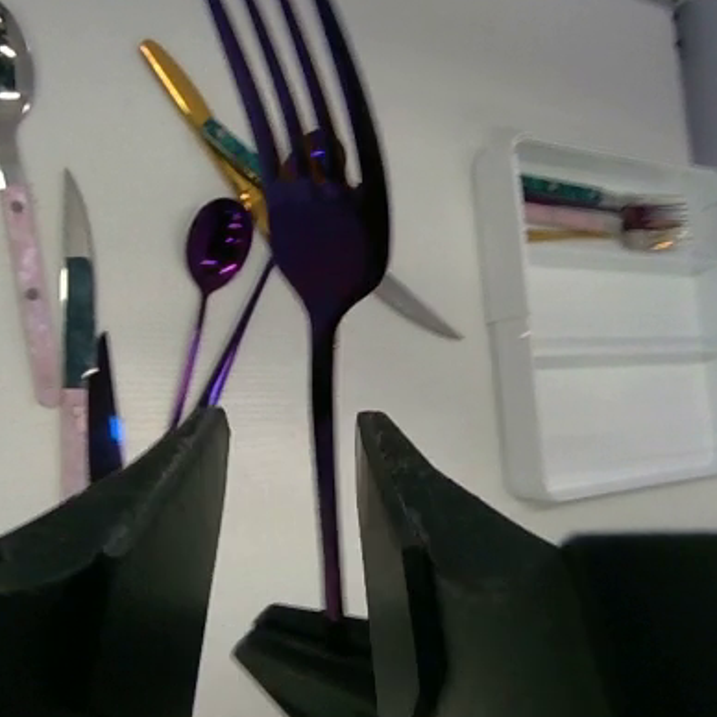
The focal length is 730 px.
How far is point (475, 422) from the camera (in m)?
0.517
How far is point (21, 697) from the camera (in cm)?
5.6
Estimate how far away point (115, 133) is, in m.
0.411
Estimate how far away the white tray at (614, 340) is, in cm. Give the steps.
Real size ≈ 27.2 cm
Edge pixels: (596, 154), (635, 486)
Size in the image = √((635 − 596)² + (486 − 154)²) = 334 px
Distance = focal length × real size / size in the image = 730 × 27.2 / 334 = 59.4 cm
